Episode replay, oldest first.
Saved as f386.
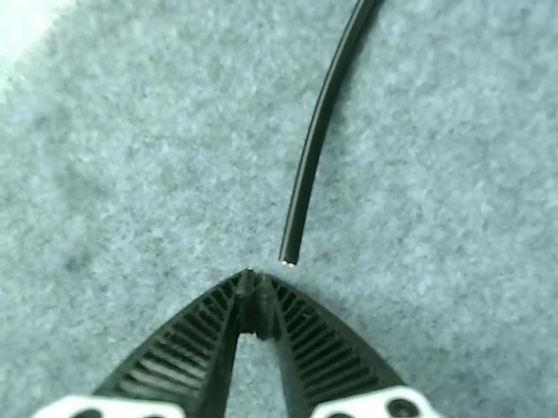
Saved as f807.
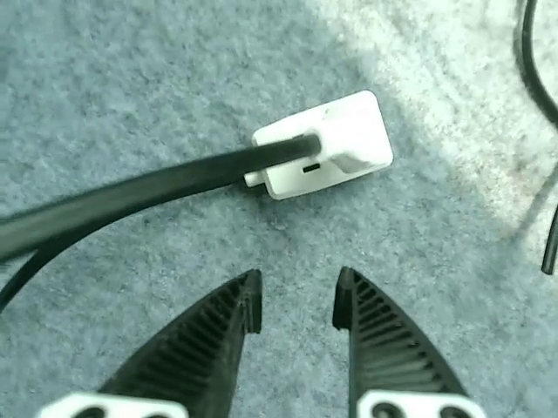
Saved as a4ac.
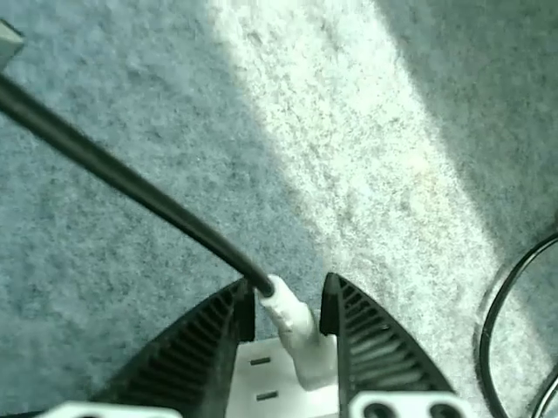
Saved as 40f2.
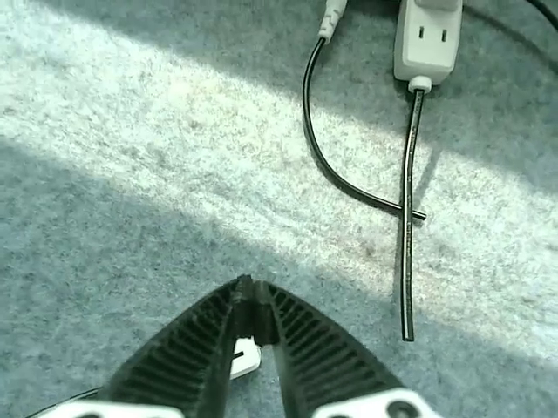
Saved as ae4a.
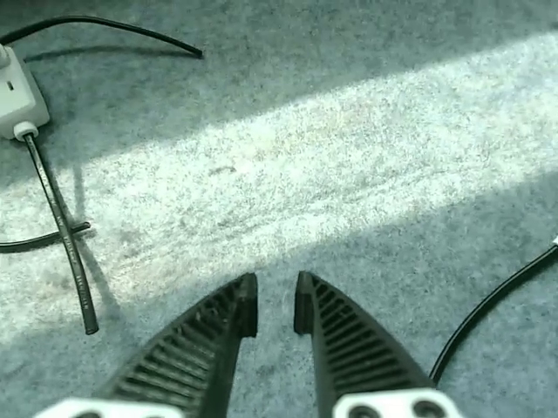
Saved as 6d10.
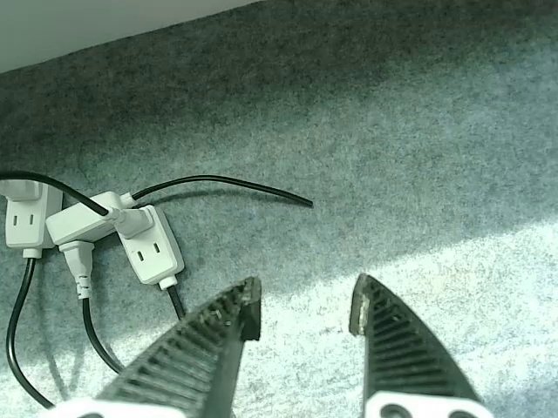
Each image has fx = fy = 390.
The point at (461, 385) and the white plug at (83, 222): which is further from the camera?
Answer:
The white plug at (83, 222)
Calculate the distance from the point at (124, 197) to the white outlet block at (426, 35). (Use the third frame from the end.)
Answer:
168 millimeters
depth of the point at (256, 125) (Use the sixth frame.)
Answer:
298 millimeters
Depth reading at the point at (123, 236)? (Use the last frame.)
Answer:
263 millimeters
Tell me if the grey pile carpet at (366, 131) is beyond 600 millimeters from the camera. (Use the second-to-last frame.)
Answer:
Nope
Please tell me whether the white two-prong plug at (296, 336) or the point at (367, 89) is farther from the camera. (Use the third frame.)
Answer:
The point at (367, 89)
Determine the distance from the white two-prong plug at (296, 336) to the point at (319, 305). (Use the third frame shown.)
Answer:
52 millimeters
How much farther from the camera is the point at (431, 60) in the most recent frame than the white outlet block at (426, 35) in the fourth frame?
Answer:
111 millimeters
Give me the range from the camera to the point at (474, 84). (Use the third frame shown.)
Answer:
192 millimeters
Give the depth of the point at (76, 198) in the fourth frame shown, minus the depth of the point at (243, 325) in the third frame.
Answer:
81 millimeters
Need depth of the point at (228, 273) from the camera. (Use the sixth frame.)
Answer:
276 millimeters
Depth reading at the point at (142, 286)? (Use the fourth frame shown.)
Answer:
194 millimeters
